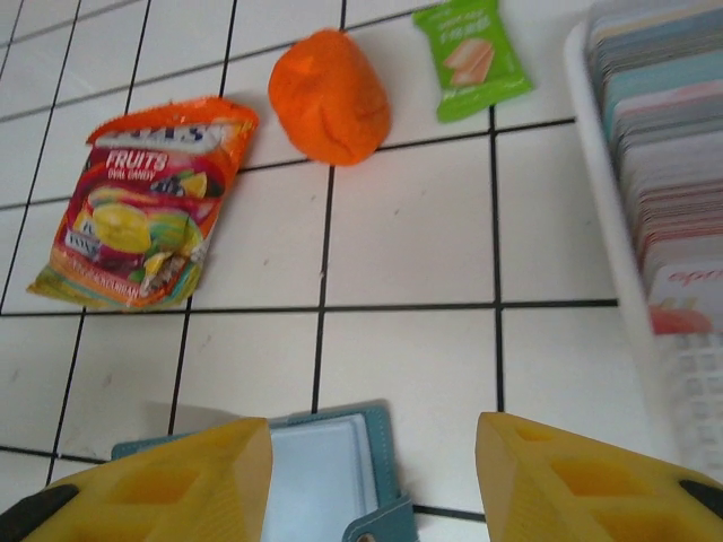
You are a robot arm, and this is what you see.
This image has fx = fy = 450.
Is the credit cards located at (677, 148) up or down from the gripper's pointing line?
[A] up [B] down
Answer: A
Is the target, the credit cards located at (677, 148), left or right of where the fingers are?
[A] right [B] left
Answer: A
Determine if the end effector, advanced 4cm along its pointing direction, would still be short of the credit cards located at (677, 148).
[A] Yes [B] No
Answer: A
